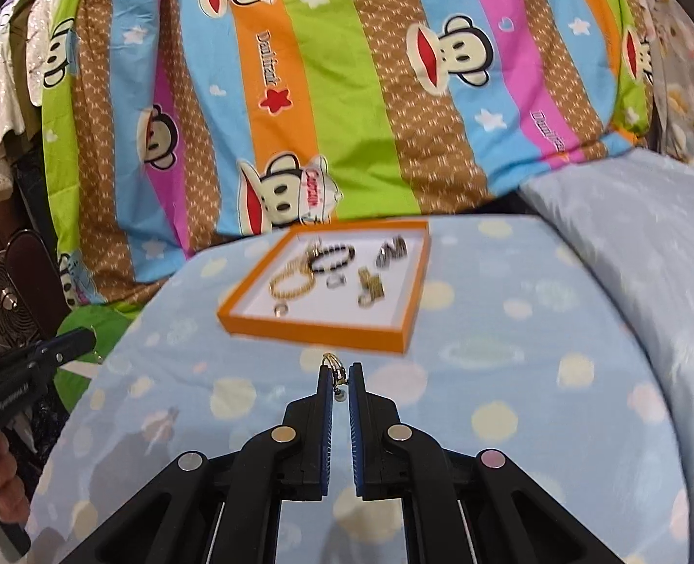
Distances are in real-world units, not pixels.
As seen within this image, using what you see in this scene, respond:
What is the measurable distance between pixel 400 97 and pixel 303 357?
1.720 feet

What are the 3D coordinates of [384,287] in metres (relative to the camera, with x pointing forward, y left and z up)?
(0.338, -0.042, -0.006)

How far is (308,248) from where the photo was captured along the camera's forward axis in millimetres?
431

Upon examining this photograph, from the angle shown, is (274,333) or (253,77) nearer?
(274,333)

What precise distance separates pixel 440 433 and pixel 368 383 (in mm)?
75

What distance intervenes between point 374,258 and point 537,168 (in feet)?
1.168

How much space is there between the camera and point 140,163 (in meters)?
0.538

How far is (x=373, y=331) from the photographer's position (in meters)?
0.249

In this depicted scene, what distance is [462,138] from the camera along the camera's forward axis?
1.647 ft

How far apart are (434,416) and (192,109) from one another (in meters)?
0.775

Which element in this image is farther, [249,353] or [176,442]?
[249,353]

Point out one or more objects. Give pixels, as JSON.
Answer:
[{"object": "small gold earring", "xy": [337, 369]}, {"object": "small fan", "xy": [8, 305]}, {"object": "pale blue pillow", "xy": [641, 247]}]

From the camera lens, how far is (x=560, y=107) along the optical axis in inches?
18.17

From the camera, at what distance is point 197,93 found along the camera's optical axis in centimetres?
52.3

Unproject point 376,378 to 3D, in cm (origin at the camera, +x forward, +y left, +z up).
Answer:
(24.0, -2.5, -8.0)

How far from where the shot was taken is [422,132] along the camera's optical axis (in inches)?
19.97

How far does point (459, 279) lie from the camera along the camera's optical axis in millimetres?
320

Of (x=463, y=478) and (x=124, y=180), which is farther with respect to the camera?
(x=124, y=180)
